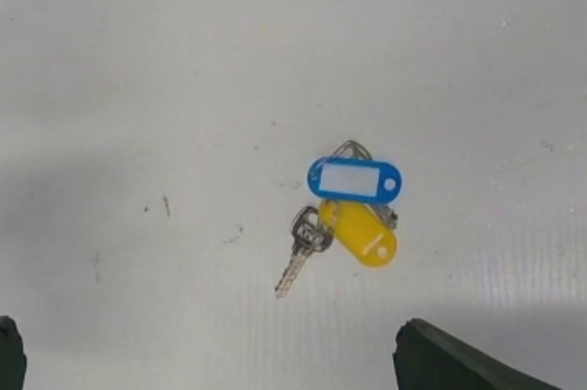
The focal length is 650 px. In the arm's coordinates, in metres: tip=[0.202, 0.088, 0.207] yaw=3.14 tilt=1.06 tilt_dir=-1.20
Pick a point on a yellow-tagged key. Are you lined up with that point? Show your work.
Yellow-tagged key: pixel (357, 228)
Going straight down, the gripper lands at: (431, 315)
Offset right in the image ≈ -0.035 m
Offset up in the image ≈ 0.044 m
Image right, in the arm's axes = (cos(yaw), sin(yaw)) = (cos(3.14), sin(3.14)) = (-1.000, 0.002)
Image up, in the arm's axes = (-sin(yaw), cos(yaw)) = (-0.002, -1.000)
Move = offset right × image right + offset up × image up = -0.035 × (-1.000, 0.002) + 0.044 × (-0.002, -1.000) = (0.035, -0.044) m
Goal = tip + move = (0.202, 0.088) + (0.035, -0.044) = (0.237, 0.044) m
Distance to move = √(0.035² + (-0.044)²) = 0.056 m
Lined up (within 0.02 m)? 0.056 ≥ 0.02, so no
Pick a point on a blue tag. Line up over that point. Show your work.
Blue tag: pixel (336, 179)
Going straight down, the gripper lands at: (431, 315)
Offset right in the image ≈ -0.045 m
Offset up in the image ≈ 0.070 m
Image right, in the arm's axes = (cos(yaw), sin(yaw)) = (cos(3.14), sin(3.14)) = (-1.000, 0.002)
Image up, in the arm's axes = (-sin(yaw), cos(yaw)) = (-0.002, -1.000)
Move = offset right × image right + offset up × image up = -0.045 × (-1.000, 0.002) + 0.070 × (-0.002, -1.000) = (0.045, -0.070) m
Goal = tip + move = (0.202, 0.088) + (0.045, -0.070) = (0.247, 0.018) m
Distance to move = √(0.045² + (-0.070)²) = 0.083 m
Already lined up (within 0.02 m)? 0.083 ≥ 0.02, so no
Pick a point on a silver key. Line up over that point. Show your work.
Silver key: pixel (314, 237)
Going straight down, the gripper lands at: (431, 315)
Offset right in the image ≈ -0.060 m
Offset up in the image ≈ 0.041 m
Image right, in the arm's axes = (cos(yaw), sin(yaw)) = (cos(3.14), sin(3.14)) = (-1.000, 0.002)
Image up, in the arm's axes = (-sin(yaw), cos(yaw)) = (-0.002, -1.000)
Move = offset right × image right + offset up × image up = -0.060 × (-1.000, 0.002) + 0.041 × (-0.002, -1.000) = (0.060, -0.041) m
Goal = tip + move = (0.202, 0.088) + (0.060, -0.041) = (0.262, 0.047) m
Distance to move = √(0.060² + (-0.041)²) = 0.073 m
Already lined up (within 0.02 m)? 0.073 ≥ 0.02, so no
